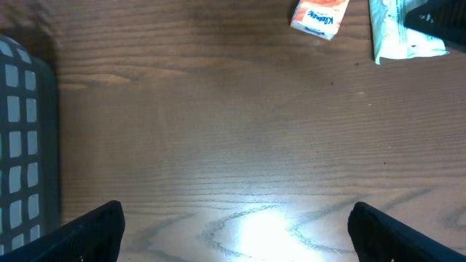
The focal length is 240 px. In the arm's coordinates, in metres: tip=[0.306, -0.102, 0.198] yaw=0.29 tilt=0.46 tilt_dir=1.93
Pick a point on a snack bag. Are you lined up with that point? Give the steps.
Snack bag: pixel (317, 17)
Spot straight below the gripper: (240, 158)
Offset right in the picture: about 0.088 m
Offset up in the picture: about 0.165 m
Picture right, in the arm's axes = (cos(yaw), sin(yaw)) = (cos(0.29), sin(0.29)) = (0.958, 0.286)
Picture up, in the arm's axes = (-sin(yaw), cos(yaw)) = (-0.286, 0.958)
Move = offset right * picture right + offset up * picture up = 0.088 * (0.958, 0.286) + 0.165 * (-0.286, 0.958) = (0.037, 0.183) m
Goal = tip + move = (0.306, -0.102) + (0.037, 0.183) = (0.343, 0.081) m
Distance to move = sqrt(0.037^2 + 0.183^2) = 0.187 m
Lined up (within 0.02 m)? 0.187 >= 0.02, so no
